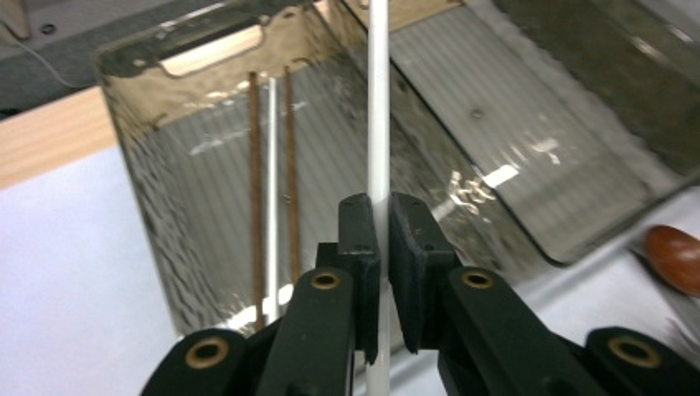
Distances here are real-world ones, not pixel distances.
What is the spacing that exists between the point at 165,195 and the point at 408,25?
10.55 inches

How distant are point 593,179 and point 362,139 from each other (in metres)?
0.183

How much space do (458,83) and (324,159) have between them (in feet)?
0.458

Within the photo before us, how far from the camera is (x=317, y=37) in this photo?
0.303 metres

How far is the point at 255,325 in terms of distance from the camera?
0.235 meters

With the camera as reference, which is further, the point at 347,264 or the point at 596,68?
the point at 596,68

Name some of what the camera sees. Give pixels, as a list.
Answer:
- white chopstick [378, 124]

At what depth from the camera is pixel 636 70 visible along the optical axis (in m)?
0.251

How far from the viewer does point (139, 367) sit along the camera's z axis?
231mm

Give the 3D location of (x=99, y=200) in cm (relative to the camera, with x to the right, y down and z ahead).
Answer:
(-19.7, 0.2, 28.1)

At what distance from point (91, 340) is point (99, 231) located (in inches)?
3.11

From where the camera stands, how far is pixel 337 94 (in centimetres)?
30.8

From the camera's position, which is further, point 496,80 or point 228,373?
point 496,80

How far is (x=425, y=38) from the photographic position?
0.340m

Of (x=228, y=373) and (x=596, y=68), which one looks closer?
(x=228, y=373)

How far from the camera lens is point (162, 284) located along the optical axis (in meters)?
0.176

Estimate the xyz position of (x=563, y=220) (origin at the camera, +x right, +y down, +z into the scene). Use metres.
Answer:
(0.159, 0.016, 0.264)

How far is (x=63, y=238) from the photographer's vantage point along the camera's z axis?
0.268 meters
